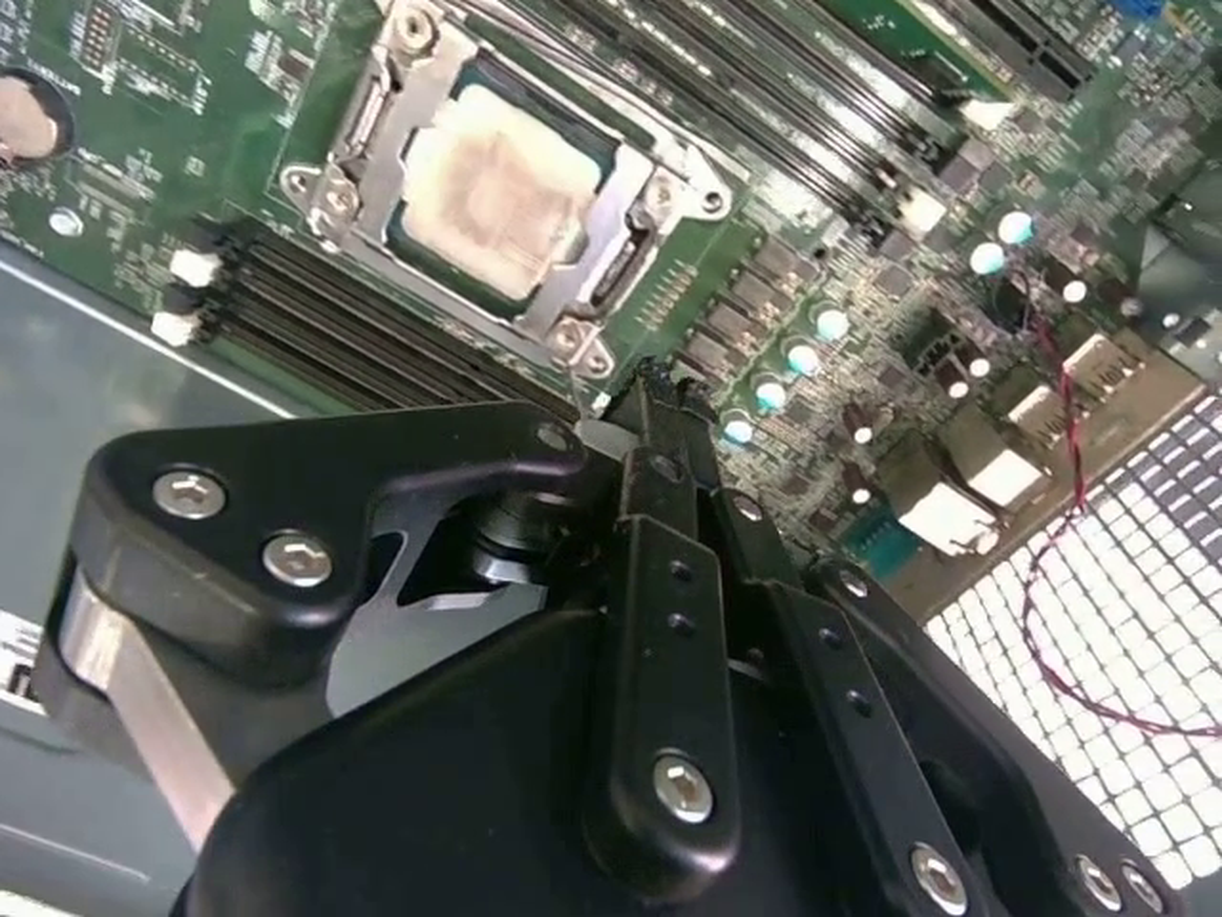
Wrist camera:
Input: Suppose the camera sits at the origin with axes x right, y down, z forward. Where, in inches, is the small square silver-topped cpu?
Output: (-1.1, -2.6, 7.5)
